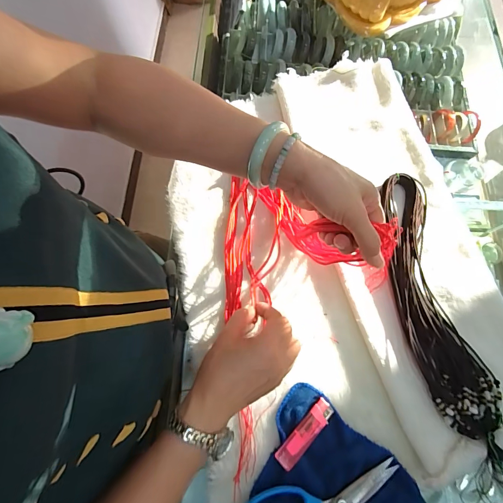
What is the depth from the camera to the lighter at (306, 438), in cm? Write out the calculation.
Edge pixels: (329, 404), (280, 465)
True size across the view ~ 9.0 cm
Size in the image = sqrt((329 - 280)**2 + (465 - 404)**2) = 78 px
Focal length ~ 330 px
Distance from the camera = focal length * true size / size in the image = 330 * 9.0 / 78 = 38.1 cm
